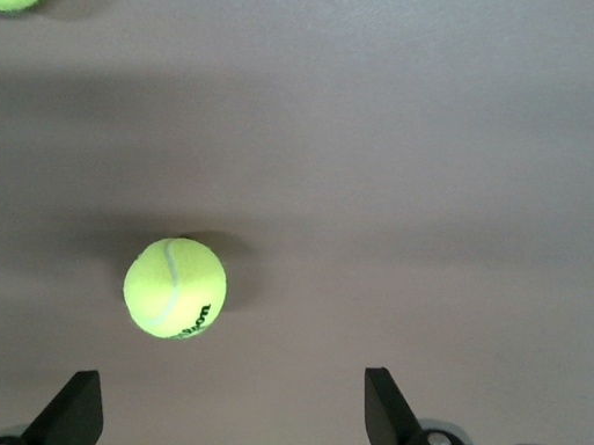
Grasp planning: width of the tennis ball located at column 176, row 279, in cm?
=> The width across the tennis ball located at column 176, row 279 works out to 6.5 cm.
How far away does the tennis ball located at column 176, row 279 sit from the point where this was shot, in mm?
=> In this image, the depth of the tennis ball located at column 176, row 279 is roughly 276 mm.
